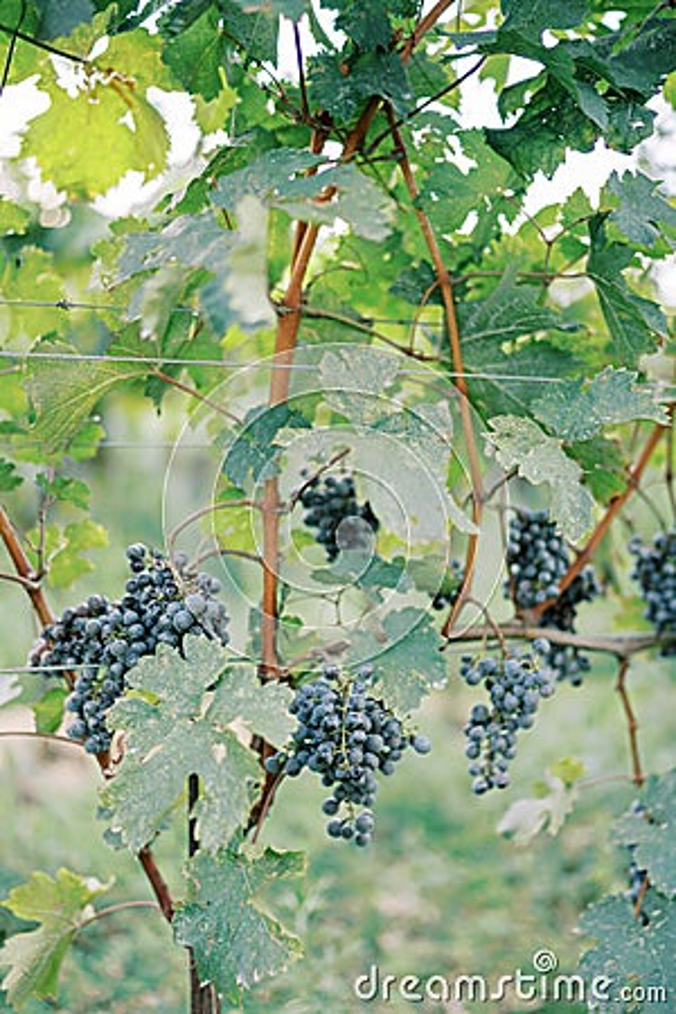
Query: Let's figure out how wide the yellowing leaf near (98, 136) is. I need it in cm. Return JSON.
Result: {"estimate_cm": 11}
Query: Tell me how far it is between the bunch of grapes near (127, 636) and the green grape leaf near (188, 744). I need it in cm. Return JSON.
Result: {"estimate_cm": 13}
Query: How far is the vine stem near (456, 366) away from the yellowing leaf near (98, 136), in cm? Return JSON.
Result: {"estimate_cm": 34}
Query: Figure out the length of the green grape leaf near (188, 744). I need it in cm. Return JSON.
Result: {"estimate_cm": 13}
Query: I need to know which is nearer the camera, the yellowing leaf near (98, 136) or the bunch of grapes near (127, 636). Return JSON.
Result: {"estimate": "bunch of grapes"}
